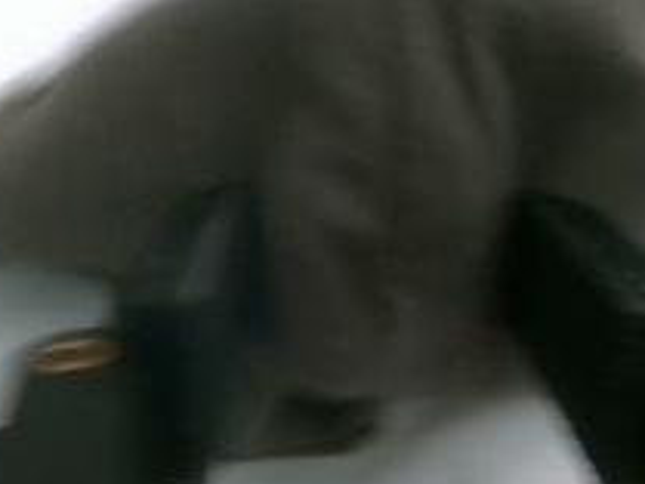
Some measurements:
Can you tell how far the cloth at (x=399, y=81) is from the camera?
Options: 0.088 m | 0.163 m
0.088 m
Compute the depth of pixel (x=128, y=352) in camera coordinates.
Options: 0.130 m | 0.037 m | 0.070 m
0.070 m
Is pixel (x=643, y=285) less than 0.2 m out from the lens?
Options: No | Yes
Yes
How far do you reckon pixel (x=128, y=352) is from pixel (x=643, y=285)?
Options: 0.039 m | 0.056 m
0.056 m
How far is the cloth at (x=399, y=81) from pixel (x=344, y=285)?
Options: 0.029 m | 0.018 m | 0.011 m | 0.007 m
0.029 m
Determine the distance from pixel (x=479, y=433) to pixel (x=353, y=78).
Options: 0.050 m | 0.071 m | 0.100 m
0.071 m
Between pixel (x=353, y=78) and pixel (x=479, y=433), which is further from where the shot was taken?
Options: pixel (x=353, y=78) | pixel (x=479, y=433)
pixel (x=479, y=433)
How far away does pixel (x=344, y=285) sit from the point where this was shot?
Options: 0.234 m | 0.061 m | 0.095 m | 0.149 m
0.095 m
